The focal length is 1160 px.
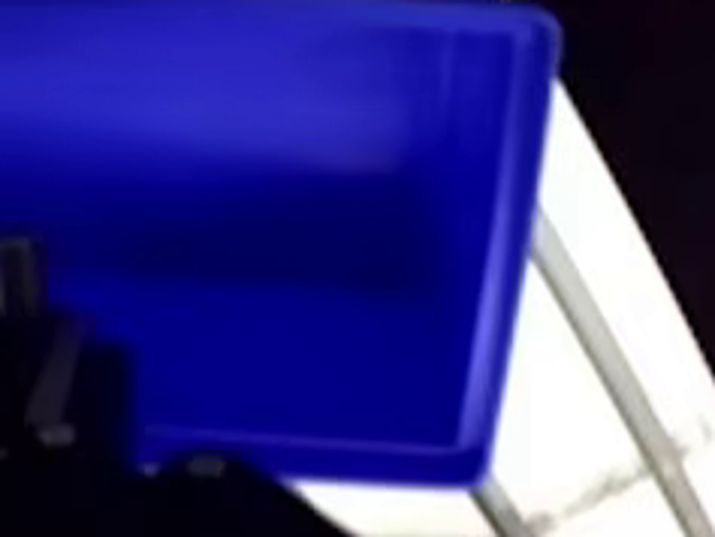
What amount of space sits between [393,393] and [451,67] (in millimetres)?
80

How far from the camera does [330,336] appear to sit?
280 mm

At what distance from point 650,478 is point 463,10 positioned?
0.19 m

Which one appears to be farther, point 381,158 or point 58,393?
point 381,158

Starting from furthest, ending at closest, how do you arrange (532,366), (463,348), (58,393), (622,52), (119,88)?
1. (622,52)
2. (532,366)
3. (119,88)
4. (463,348)
5. (58,393)

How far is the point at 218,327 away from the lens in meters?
0.28

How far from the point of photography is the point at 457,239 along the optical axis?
0.875 feet

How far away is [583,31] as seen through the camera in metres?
1.21

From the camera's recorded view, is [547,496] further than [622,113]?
No

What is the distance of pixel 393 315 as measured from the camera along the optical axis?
0.948 ft

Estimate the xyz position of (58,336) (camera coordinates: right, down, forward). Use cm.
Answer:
(-4.4, 1.0, 16.6)

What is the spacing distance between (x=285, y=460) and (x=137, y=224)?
0.08m

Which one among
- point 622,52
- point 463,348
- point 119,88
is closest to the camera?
point 463,348

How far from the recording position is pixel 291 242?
0.29m

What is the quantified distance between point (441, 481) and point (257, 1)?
0.11 meters

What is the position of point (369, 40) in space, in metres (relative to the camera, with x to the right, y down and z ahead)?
(0.003, -0.055, 0.275)

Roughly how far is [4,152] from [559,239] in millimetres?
147

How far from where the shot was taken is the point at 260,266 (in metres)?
0.30

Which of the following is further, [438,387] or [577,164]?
[577,164]

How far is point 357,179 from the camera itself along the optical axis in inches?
11.40

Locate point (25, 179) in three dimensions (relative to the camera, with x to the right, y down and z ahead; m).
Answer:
(-0.084, -0.023, 0.286)

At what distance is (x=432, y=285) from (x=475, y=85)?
5.8 cm

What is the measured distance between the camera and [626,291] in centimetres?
31.0
